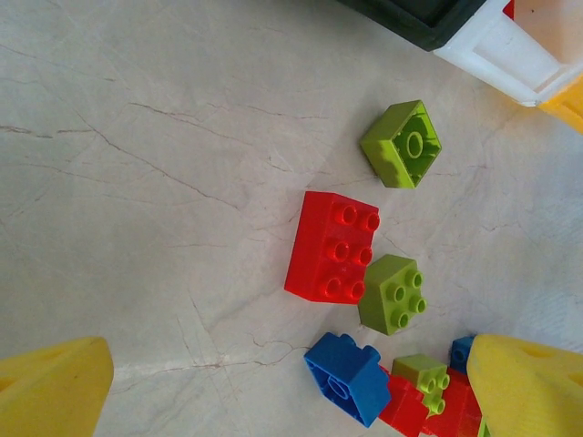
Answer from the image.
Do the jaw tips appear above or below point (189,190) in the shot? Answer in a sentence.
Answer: In the shot, the jaw tips are below point (189,190).
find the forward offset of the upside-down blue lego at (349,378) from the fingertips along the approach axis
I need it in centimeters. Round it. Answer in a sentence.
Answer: Along where the gripper points, the separation between its tips and the upside-down blue lego at (349,378) is 4 centimeters.
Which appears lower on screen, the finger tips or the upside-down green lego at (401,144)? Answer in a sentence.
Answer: In the photo, the finger tips appear lower than the upside-down green lego at (401,144).
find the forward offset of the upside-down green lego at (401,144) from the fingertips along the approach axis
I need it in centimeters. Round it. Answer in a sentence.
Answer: Along where the gripper points, the separation between its tips and the upside-down green lego at (401,144) is 11 centimeters.
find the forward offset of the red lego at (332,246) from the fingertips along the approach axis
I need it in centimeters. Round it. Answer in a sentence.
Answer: Along where the gripper points, the separation between its tips and the red lego at (332,246) is 6 centimeters.
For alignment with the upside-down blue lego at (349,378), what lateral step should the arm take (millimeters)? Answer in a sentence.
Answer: Relative to the jaws, the side-to-side position of the upside-down blue lego at (349,378) is 27 millimeters right.
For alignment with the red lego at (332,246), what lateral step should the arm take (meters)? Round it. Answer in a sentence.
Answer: The arm's lateral step to align the jaws with the red lego at (332,246) is 0.02 meters right.
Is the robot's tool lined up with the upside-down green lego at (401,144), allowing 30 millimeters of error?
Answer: No.
